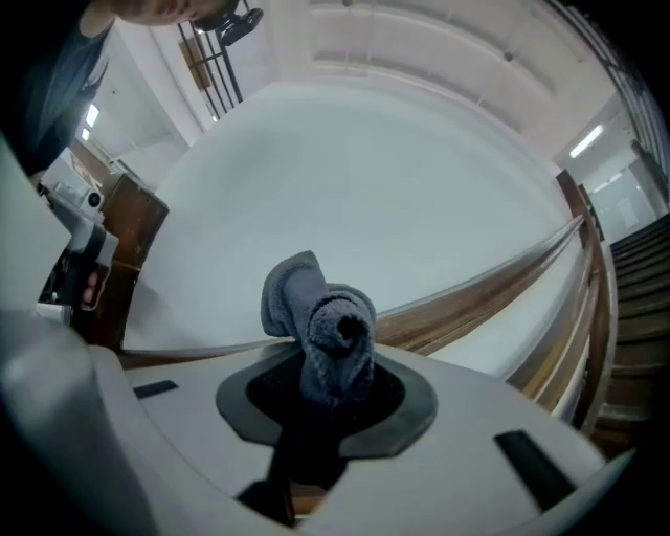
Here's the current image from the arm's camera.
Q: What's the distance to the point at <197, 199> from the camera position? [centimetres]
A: I'd say 26.3 centimetres.
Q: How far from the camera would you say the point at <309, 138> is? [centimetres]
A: About 31.0 centimetres from the camera.
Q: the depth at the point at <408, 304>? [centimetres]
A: Estimated at 21.9 centimetres.
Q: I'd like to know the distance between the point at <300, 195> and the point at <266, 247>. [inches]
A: Straight line: 4.4 inches.
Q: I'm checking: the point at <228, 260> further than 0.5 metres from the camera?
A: nope
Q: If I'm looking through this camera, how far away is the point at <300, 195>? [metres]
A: 0.263 metres from the camera.
